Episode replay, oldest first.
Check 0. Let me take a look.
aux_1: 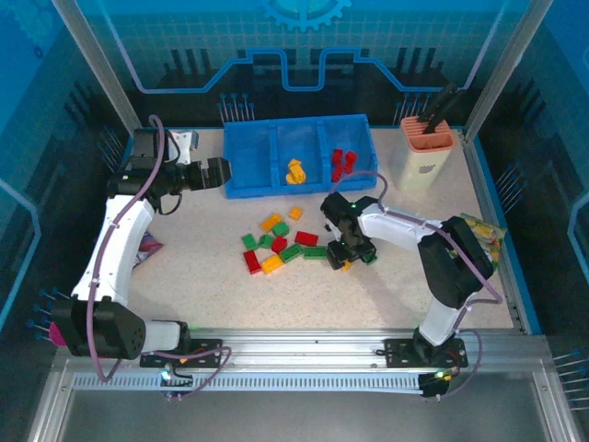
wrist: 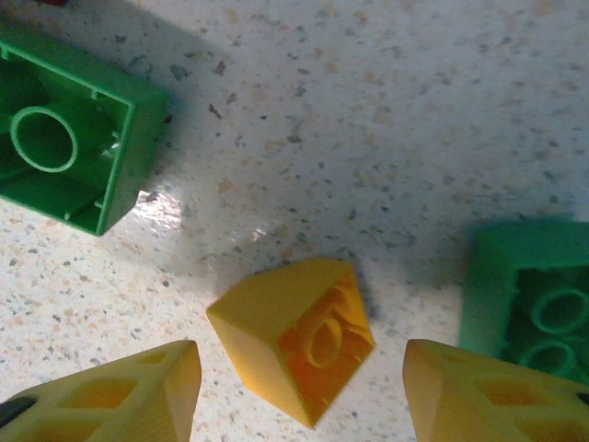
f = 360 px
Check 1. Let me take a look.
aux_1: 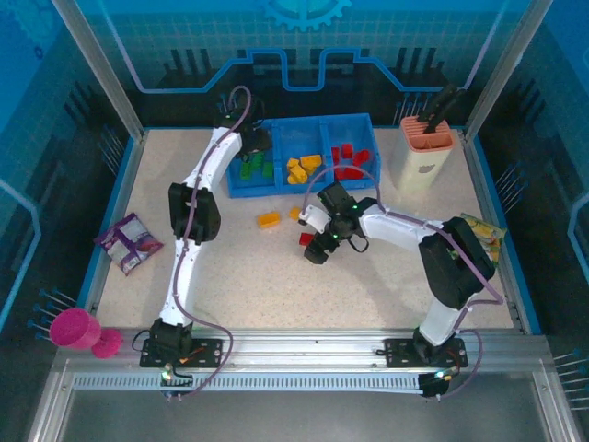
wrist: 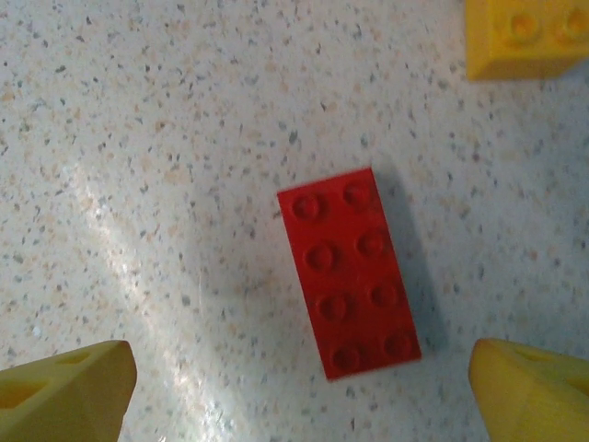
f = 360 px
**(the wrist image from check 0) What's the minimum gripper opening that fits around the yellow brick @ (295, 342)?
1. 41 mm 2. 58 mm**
1

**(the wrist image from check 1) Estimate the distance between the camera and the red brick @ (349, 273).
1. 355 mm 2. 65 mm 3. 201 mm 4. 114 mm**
4

